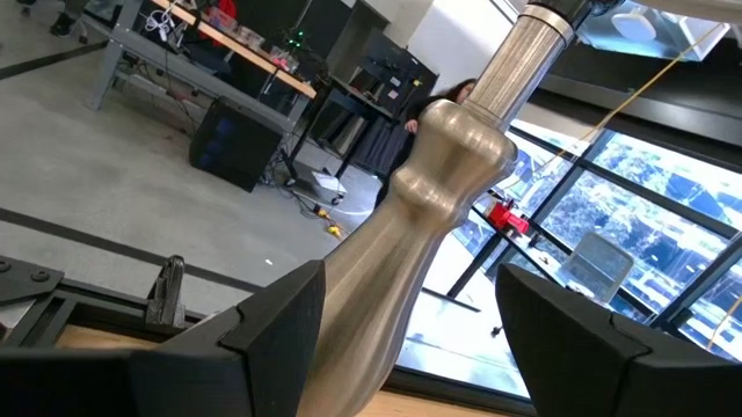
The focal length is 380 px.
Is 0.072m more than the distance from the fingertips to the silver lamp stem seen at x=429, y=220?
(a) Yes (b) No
(a) Yes
